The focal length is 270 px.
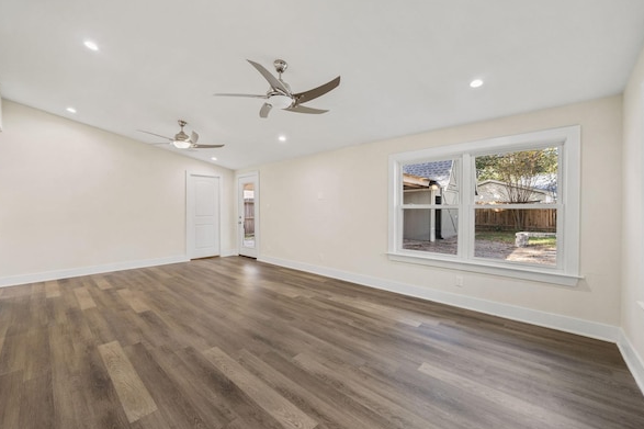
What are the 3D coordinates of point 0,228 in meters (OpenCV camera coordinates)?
(-5.17, 0.22, 4.24)

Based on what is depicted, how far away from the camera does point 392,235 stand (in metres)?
4.06

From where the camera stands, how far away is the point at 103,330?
273cm

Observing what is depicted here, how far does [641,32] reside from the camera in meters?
1.80

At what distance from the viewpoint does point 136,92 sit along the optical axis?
3549mm

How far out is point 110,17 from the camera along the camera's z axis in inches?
86.9

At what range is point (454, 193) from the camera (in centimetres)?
364

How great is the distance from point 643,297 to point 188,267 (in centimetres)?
641

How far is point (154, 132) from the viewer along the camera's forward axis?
5.02 metres

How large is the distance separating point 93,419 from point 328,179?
4.09m

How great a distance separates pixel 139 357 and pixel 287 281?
8.43ft

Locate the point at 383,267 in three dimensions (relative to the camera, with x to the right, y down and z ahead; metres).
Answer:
(0.95, 0.81, 4.18)

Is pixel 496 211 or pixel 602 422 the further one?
pixel 496 211

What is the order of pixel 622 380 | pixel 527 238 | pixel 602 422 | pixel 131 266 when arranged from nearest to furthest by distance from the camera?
pixel 602 422
pixel 622 380
pixel 527 238
pixel 131 266

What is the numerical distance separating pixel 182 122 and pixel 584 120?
17.0 ft

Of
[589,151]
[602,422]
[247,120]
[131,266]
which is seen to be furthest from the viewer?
[131,266]

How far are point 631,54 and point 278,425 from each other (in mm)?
3526

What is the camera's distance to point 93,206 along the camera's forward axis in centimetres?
510

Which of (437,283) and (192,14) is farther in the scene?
(437,283)

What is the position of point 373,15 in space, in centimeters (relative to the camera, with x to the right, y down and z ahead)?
(36, -140, 187)

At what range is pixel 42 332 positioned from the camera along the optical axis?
2.69 meters

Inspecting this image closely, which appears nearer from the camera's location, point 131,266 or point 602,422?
point 602,422

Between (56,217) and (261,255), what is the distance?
3.83 m
